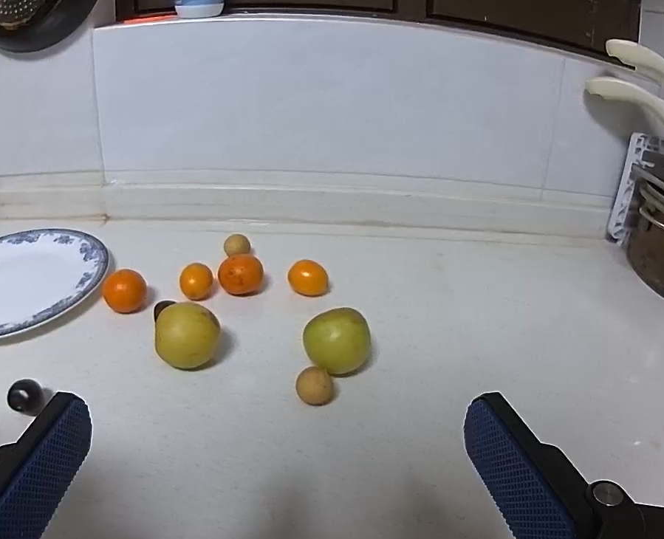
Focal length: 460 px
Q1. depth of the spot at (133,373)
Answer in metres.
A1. Its depth is about 0.308 metres.

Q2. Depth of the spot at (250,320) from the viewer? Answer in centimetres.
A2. The camera is 38.1 centimetres from the spot at (250,320).

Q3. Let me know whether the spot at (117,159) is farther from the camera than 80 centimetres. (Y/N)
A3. N

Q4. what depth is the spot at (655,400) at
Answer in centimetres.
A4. Its depth is about 31.3 centimetres.

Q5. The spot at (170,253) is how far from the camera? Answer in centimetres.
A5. I'd say 47.0 centimetres.

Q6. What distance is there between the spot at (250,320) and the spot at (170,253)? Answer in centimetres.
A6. Approximately 15.0 centimetres.

